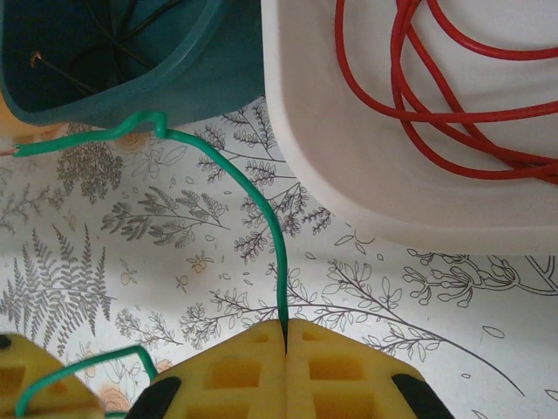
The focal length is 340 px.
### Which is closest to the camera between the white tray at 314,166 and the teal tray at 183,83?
The white tray sits closer.

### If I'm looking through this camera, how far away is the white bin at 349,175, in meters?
It's about 0.112 meters away.

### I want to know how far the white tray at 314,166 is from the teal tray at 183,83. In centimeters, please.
The distance is about 6.8 centimeters.

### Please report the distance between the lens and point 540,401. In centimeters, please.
Approximately 11.4 centimeters.

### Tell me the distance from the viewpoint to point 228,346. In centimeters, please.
About 7.6 centimeters.

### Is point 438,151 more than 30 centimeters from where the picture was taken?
Nope

